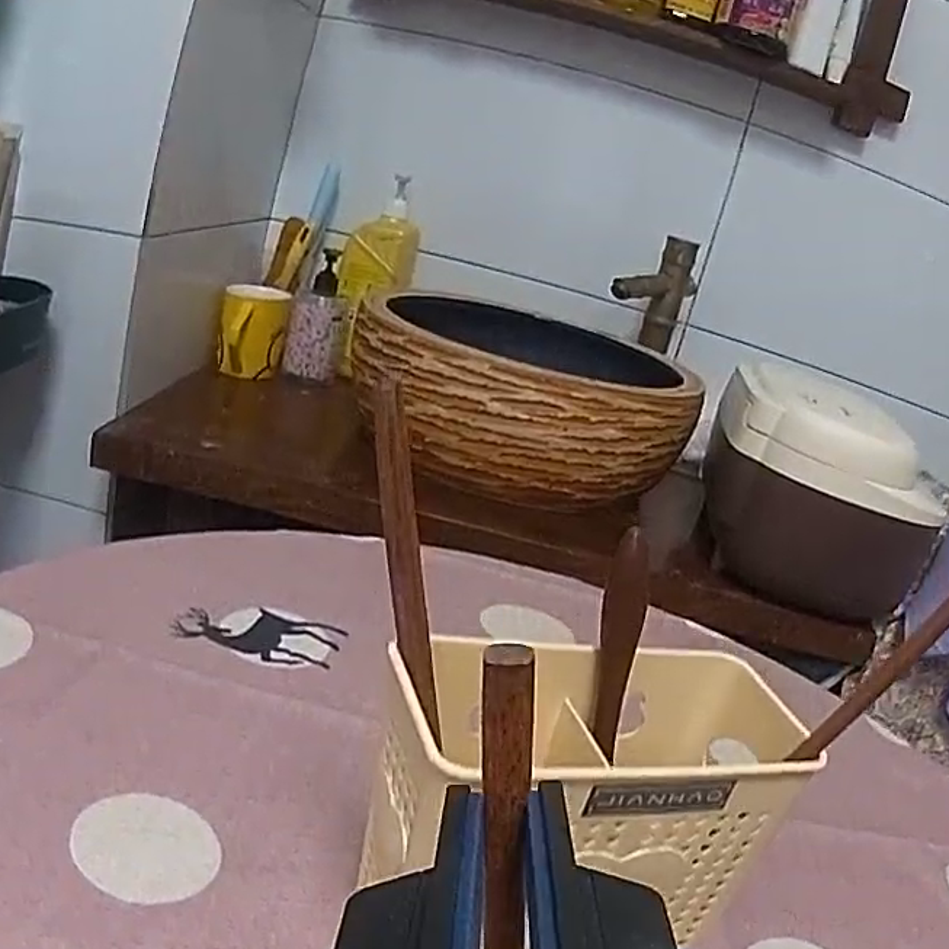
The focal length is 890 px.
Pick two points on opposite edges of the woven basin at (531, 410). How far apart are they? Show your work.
Actual size: about 33.9 cm
Edges: (352, 358), (679, 453)
Size in the image = sqrt((679 - 352)^2 + (453 - 358)^2) = 341 px
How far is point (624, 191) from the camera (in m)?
1.095
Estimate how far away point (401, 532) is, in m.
0.270
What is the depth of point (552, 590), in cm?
72.5
